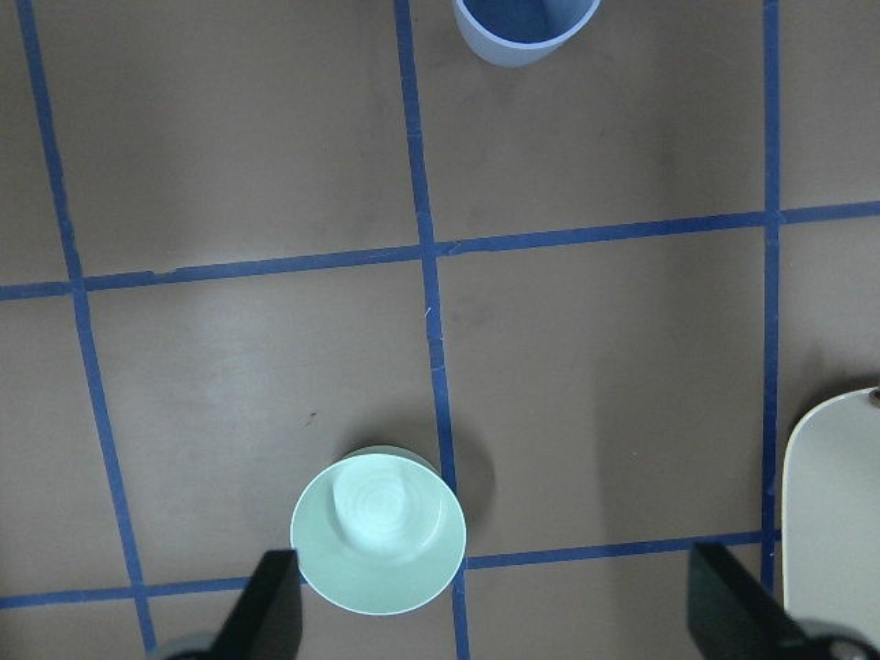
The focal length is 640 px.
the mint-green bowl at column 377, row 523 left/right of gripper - Left
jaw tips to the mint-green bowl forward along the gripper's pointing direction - 30.2 centimeters
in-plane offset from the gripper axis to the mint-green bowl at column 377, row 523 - Left by 6.1 centimeters, down by 12.0 centimeters
